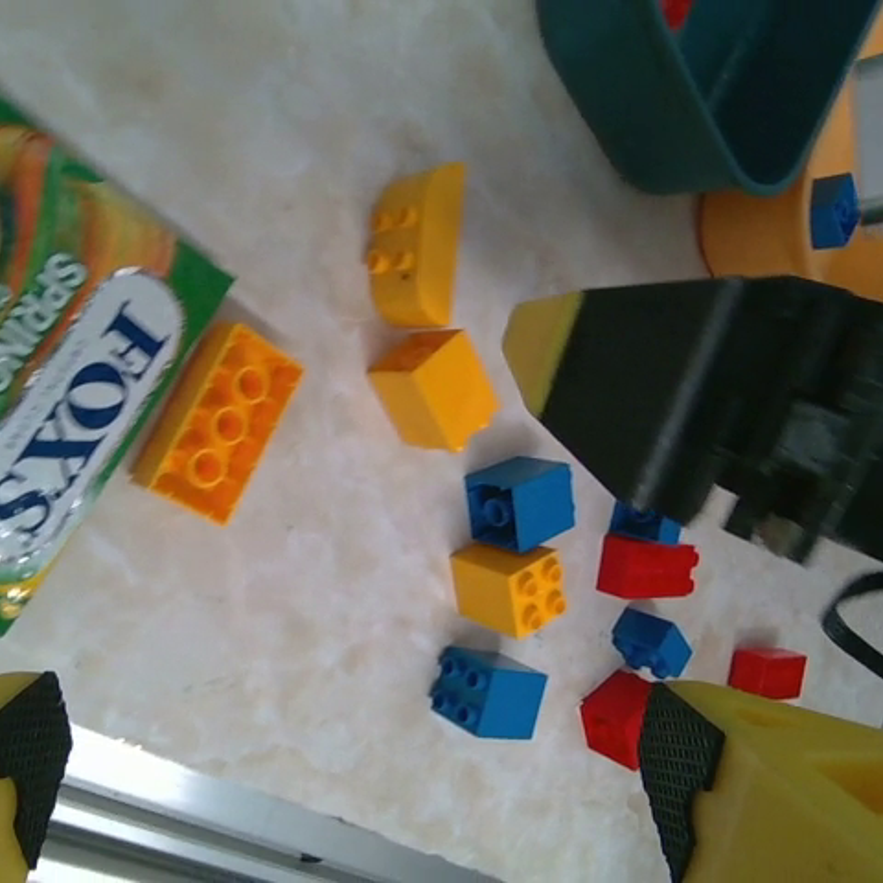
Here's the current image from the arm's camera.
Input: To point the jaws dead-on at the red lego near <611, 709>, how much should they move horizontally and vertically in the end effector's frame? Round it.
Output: 0.14 m to the right, then 0.23 m down
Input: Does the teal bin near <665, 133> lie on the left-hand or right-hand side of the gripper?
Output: right
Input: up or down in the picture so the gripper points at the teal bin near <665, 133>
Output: up
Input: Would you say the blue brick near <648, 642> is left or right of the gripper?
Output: right
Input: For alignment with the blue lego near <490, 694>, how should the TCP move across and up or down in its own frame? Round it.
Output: 0.06 m to the right, then 0.17 m down
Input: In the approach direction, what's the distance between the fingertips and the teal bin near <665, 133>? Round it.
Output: around 0.29 m
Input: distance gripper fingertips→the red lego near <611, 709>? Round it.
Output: around 0.36 m
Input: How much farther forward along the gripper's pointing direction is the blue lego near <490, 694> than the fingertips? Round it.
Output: around 0.17 m
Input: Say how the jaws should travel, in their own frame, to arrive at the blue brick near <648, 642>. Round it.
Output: 0.16 m to the right, then 0.20 m down, then 0.25 m forward
